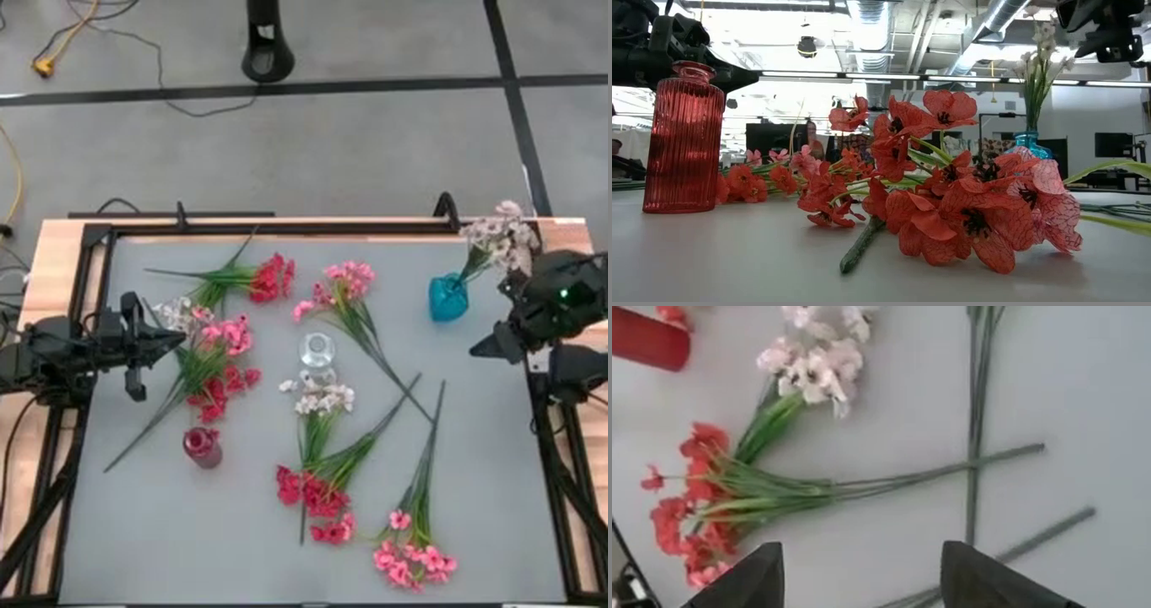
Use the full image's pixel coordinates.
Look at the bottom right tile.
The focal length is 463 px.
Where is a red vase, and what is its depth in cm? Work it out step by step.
Pixel: (628, 332)
Opposite edges: (614, 357), (629, 310)
Span in pixels = √((629 − 614)² + (357 − 310)²) = 49 px
Real span ≈ 5.0 cm
Depth = focal length × real span ÷ span in pixels = 463 × 5.0 ÷ 49 = 47.2 cm
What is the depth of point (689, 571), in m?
0.45
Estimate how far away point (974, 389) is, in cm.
32.5
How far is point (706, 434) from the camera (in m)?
0.46
